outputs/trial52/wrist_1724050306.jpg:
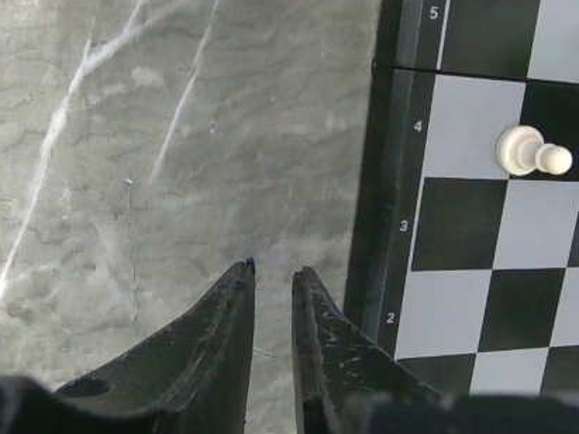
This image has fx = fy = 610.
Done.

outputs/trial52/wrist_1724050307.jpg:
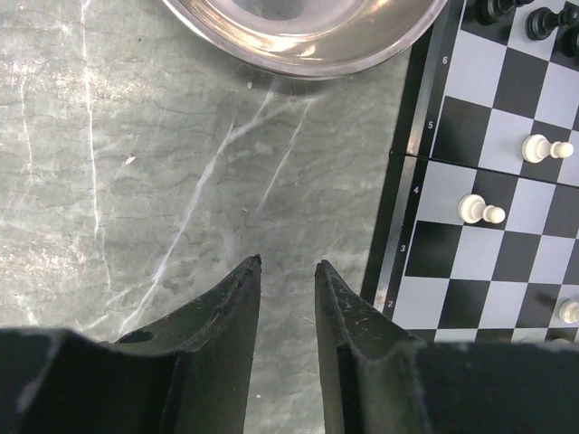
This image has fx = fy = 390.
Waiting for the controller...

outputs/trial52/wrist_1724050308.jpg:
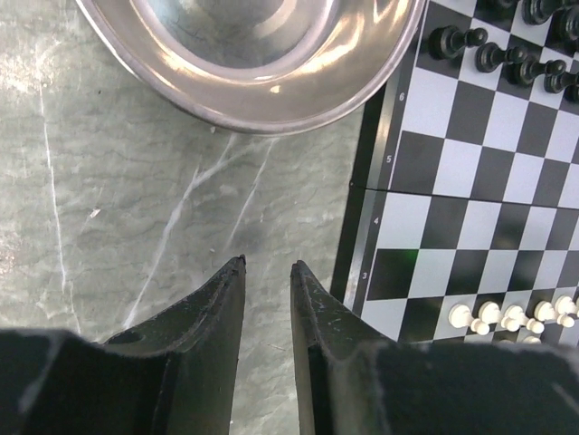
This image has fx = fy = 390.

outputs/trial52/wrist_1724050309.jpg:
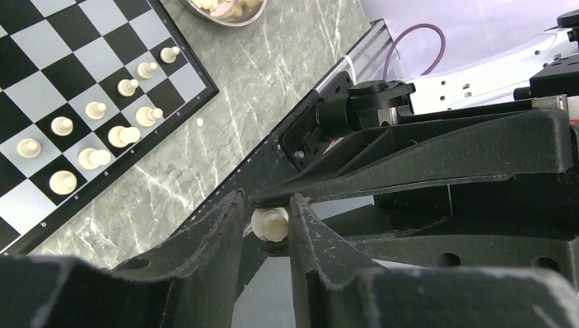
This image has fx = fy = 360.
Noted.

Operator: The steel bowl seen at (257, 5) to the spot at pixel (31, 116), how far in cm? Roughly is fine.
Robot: 28 cm
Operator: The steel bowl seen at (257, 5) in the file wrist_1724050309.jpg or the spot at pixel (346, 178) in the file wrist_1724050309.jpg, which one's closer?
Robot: The spot at pixel (346, 178) in the file wrist_1724050309.jpg
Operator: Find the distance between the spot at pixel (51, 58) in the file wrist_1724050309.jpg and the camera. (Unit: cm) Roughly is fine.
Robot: 29 cm
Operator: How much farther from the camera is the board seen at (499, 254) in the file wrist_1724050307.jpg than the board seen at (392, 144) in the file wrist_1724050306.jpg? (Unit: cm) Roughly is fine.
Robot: 4 cm
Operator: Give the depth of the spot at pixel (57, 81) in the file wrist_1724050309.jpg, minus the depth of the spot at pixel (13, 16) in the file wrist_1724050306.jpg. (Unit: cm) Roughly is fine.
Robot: 13 cm
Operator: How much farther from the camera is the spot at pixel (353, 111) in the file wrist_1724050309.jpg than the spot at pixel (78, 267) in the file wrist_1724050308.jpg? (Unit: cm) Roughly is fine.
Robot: 33 cm
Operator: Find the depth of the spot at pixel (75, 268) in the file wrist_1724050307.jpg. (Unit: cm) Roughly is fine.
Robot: 17 cm
